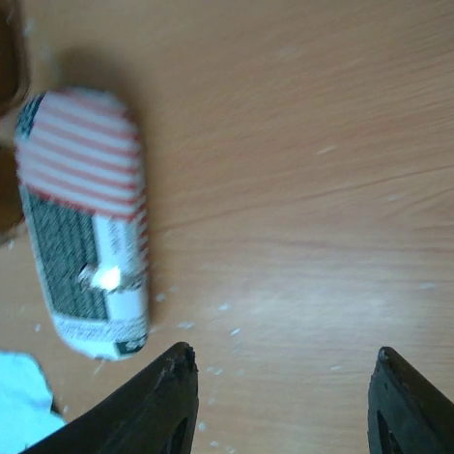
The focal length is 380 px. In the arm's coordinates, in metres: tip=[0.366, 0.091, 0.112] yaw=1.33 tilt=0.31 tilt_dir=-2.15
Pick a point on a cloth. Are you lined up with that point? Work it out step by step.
Cloth: at (13, 417)
Spot straight below the gripper: (346, 220)
Offset right in the image ≈ -0.300 m
Offset up in the image ≈ -0.227 m
Image right, in the arm's axes = (cos(yaw), sin(yaw)) = (cos(1.33), sin(1.33)) = (0.238, 0.971)
Image up, in the arm's axes = (-sin(yaw), cos(yaw)) = (-0.971, 0.238)
Move = offset right × image right + offset up × image up = -0.300 × (0.238, 0.971) + (-0.227) × (-0.971, 0.238) = (0.149, -0.345) m
New position = tip + move = (0.366, 0.091) + (0.149, -0.345) = (0.515, -0.254) m
Distance to move = √(0.149² + (-0.345)²) = 0.376 m
Lined up (within 0.02 m)? 0.376 ≥ 0.02, so no
